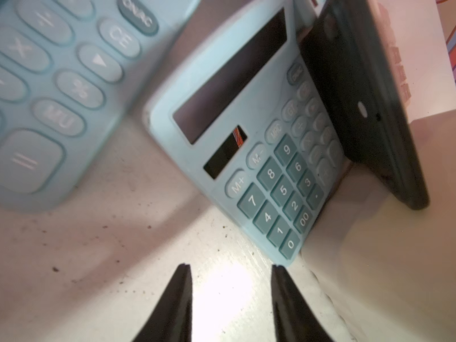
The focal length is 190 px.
The left/right gap between the gripper fingers and the black calculator seen at 361,103 measures 66 millimeters to the right.
In the camera picture, the jaws need to travel toward the black calculator seen at 361,103 by going up.
